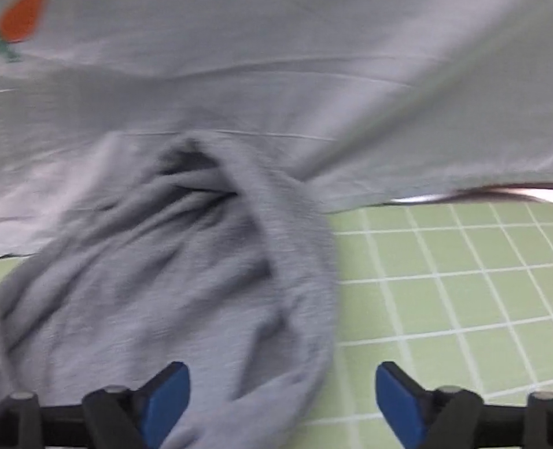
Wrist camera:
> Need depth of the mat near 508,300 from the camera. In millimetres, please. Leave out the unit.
235
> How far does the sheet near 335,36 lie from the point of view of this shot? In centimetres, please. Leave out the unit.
25.4
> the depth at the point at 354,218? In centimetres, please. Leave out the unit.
29.1
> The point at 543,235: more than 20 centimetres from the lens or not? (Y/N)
Y
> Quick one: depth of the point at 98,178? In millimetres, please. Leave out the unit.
305
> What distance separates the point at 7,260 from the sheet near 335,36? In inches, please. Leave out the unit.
10.7
